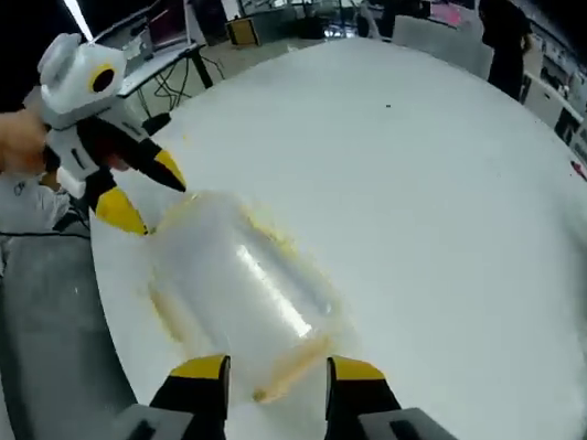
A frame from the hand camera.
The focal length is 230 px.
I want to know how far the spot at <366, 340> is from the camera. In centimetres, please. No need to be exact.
18
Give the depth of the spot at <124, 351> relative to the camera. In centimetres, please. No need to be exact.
20
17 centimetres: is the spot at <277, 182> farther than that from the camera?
Yep
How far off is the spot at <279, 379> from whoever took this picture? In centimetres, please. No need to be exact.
17
